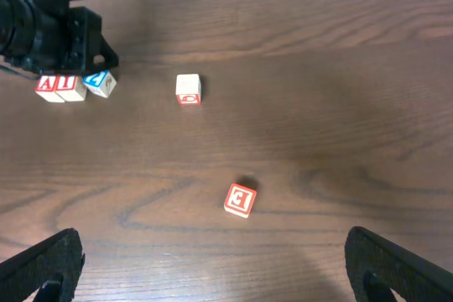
forward gripper travel left to the white block at (99, 82): 31.6 cm
the white block at (99, 82) lateral side vs the fingertips: left
